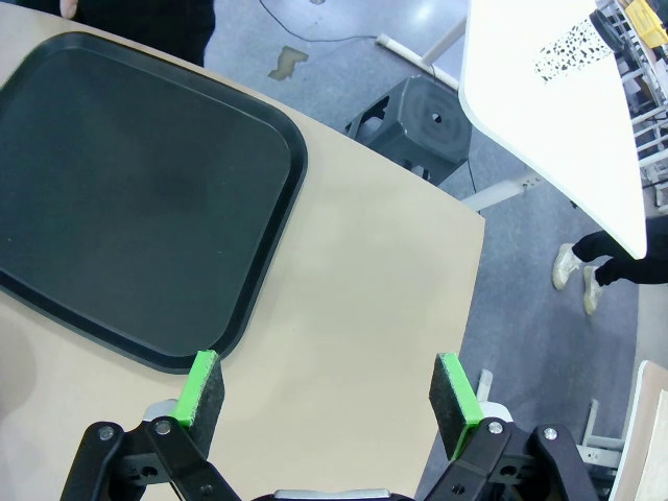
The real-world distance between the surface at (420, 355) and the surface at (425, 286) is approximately 3.0 inches.
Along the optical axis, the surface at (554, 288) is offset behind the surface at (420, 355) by 52.2 inches.
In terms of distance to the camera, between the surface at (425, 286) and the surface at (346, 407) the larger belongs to the surface at (425, 286).
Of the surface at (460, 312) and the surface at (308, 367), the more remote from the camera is the surface at (460, 312).
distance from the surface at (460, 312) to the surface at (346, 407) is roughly 6.8 inches
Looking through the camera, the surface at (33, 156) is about 10.5 inches away.
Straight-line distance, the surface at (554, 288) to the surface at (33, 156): 80.4 inches.
